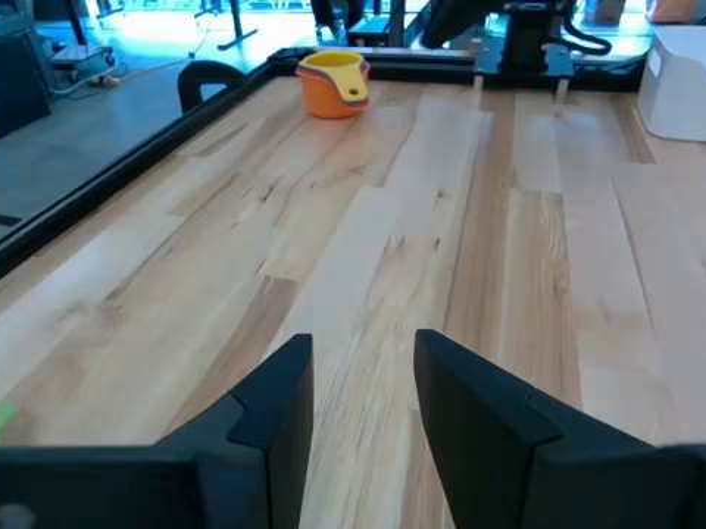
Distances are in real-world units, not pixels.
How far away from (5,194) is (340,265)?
9.205 feet

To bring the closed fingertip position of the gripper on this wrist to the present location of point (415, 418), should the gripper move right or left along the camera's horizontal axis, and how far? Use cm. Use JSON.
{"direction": "right", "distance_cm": 3.0}

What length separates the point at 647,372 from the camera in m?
0.275

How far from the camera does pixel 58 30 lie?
455.7cm

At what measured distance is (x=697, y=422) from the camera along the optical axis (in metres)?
0.249

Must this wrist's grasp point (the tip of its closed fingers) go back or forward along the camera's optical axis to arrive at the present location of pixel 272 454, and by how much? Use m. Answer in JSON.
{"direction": "back", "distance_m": 0.051}

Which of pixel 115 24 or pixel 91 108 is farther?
pixel 115 24

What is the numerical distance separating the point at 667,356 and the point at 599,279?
0.072 m

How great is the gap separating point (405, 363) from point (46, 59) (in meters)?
4.288

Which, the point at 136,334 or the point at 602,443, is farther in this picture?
the point at 136,334

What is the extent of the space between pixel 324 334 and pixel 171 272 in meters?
0.140

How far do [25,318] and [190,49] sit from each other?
4.872 meters

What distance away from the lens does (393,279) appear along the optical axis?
13.64 inches

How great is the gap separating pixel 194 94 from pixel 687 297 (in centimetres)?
64.5

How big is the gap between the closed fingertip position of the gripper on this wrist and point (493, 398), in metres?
0.041

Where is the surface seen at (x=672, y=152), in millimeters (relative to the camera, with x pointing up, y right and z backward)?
(115, 327, -511)

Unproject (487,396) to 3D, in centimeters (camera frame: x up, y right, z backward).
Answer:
(-2.0, 2.0, -7.4)

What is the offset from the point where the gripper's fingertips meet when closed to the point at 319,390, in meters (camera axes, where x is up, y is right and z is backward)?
(-0.050, -0.021, -0.156)

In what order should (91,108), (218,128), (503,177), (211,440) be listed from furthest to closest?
1. (91,108)
2. (218,128)
3. (503,177)
4. (211,440)

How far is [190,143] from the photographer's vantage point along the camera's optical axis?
22.45 inches

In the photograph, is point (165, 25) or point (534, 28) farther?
point (165, 25)

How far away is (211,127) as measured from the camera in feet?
1.997

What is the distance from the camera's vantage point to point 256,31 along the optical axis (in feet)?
15.106

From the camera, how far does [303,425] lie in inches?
3.33

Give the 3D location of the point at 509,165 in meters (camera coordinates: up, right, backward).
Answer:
(0.100, 0.157, -0.493)

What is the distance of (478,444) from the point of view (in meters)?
0.074

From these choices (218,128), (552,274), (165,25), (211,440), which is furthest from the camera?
(165,25)
